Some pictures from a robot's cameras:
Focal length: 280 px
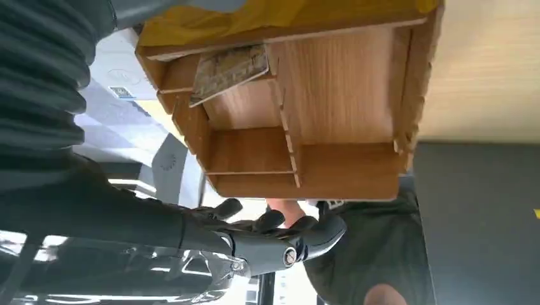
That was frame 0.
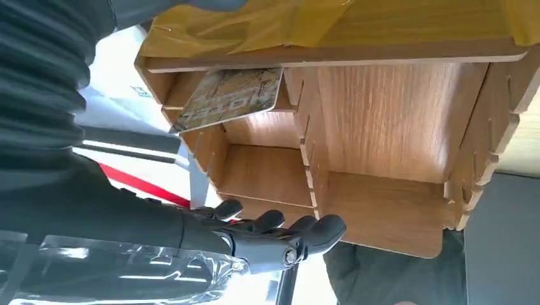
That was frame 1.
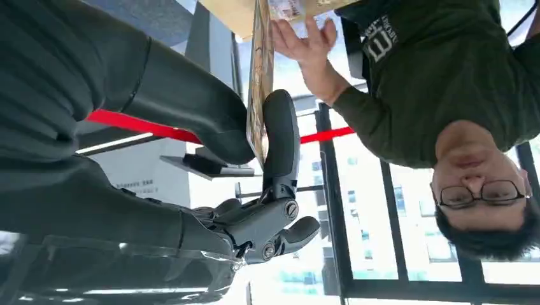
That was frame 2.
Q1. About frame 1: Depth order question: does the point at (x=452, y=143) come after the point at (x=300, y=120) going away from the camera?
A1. Yep.

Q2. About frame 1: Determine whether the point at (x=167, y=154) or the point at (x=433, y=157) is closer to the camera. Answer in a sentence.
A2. When the point at (x=167, y=154) and the point at (x=433, y=157) are compared by distance to the camera, the closer is the point at (x=433, y=157).

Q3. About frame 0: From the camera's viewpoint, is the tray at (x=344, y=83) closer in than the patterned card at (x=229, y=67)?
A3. Nope.

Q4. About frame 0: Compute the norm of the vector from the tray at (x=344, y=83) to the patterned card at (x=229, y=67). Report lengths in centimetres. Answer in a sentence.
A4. The distance from the tray at (x=344, y=83) to the patterned card at (x=229, y=67) is 11.3 cm.

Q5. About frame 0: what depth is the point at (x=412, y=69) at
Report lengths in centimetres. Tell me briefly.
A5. The depth at the point at (x=412, y=69) is 20.8 cm.

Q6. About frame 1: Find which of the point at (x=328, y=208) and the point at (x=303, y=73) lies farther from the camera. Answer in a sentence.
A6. Seen from the camera, of the point at (x=328, y=208) and the point at (x=303, y=73) the further one is the point at (x=328, y=208).

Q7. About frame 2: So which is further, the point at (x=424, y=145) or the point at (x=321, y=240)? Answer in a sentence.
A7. Of the point at (x=424, y=145) and the point at (x=321, y=240), the one with the larger depth is the point at (x=321, y=240).

